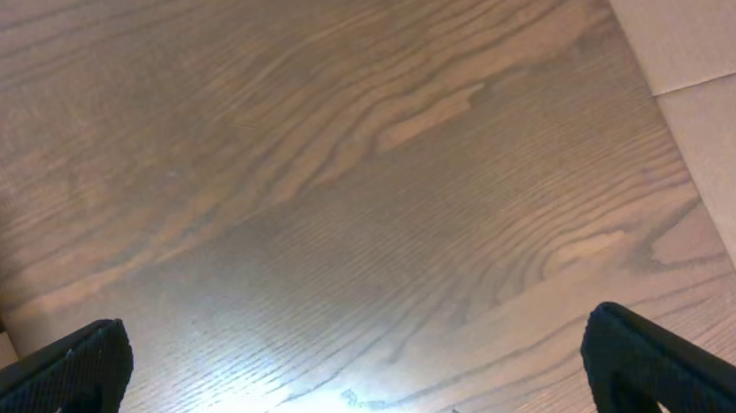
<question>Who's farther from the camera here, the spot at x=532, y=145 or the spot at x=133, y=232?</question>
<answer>spot at x=532, y=145</answer>
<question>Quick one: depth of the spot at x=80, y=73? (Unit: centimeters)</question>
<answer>36</answer>
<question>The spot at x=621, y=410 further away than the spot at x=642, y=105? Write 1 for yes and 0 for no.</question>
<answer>0</answer>
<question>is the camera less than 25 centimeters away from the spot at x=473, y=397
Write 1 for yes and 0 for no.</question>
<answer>0</answer>
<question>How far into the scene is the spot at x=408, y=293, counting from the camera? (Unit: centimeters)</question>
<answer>41</answer>
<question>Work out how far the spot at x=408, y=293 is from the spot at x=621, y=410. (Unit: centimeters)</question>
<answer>33</answer>
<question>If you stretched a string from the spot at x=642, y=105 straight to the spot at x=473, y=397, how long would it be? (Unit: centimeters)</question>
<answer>33</answer>
